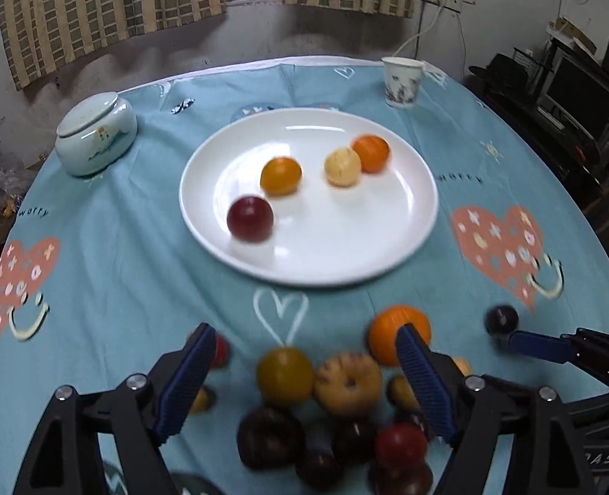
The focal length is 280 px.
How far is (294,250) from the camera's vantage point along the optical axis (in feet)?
0.77

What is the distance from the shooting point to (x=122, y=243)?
0.24 meters

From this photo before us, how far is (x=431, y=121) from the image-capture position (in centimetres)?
38.6

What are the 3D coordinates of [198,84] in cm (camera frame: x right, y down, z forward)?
(-19.9, -30.6, 43.4)

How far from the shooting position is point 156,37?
667 millimetres

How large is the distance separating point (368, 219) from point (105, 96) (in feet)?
1.30

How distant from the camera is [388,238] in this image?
242mm

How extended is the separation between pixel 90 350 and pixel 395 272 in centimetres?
27.4

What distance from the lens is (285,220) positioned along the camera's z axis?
25.6cm

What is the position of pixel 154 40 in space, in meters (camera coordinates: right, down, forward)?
(-0.527, -0.731, 0.675)

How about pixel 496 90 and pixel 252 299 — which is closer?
pixel 252 299

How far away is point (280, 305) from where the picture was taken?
209 mm

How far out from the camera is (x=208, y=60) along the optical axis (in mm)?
811

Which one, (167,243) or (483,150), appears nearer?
(167,243)

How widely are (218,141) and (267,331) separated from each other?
0.22 metres

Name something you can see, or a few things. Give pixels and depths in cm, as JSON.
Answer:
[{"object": "white plate", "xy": [396, 259], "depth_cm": 19.8}, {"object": "red fruit", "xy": [251, 219], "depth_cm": 21.6}, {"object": "orange", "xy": [370, 153], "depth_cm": 27.4}, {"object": "lidded ceramic jar", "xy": [95, 134], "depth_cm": 26.2}, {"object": "paper cup", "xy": [401, 82], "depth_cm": 37.1}, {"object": "yellow-orange fruit", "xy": [281, 176], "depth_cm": 25.1}]

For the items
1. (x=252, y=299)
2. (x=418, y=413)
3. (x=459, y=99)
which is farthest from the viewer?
(x=459, y=99)

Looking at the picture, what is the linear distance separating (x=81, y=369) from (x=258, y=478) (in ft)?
0.55
